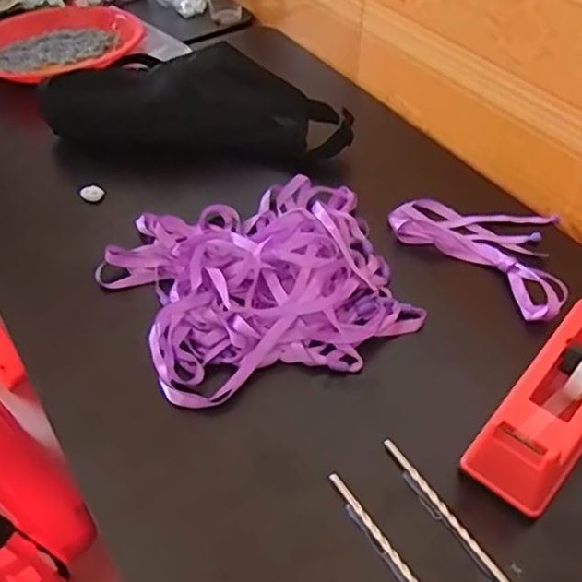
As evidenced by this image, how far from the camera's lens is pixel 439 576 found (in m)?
0.405

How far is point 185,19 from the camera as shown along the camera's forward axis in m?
1.038

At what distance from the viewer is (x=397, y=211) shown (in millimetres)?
646

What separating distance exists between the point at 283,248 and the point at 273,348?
0.107 meters

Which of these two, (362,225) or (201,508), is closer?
(201,508)

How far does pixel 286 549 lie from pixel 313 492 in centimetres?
4.2

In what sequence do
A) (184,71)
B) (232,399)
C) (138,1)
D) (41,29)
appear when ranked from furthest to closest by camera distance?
(138,1) > (41,29) > (184,71) > (232,399)

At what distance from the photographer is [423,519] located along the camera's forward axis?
0.433m

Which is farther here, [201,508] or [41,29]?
[41,29]

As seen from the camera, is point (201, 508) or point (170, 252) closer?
point (201, 508)

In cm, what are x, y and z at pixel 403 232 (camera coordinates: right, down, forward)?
(11.0, -5.7, 63.0)

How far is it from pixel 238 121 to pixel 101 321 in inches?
11.68

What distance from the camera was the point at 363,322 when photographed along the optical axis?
551 millimetres

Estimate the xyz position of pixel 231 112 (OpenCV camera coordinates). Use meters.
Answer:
(-0.069, -0.207, 0.758)

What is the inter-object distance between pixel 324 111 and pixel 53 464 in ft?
2.945

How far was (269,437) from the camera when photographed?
475 millimetres

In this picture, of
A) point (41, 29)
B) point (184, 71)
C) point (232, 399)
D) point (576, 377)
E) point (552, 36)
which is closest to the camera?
point (576, 377)

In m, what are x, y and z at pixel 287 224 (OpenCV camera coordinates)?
(-0.003, -0.063, 0.614)

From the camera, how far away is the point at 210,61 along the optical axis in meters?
0.748

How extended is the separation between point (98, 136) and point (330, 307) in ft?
1.357

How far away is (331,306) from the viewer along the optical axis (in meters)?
0.538

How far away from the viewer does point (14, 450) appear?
1.070 meters

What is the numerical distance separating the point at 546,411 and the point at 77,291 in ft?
1.398
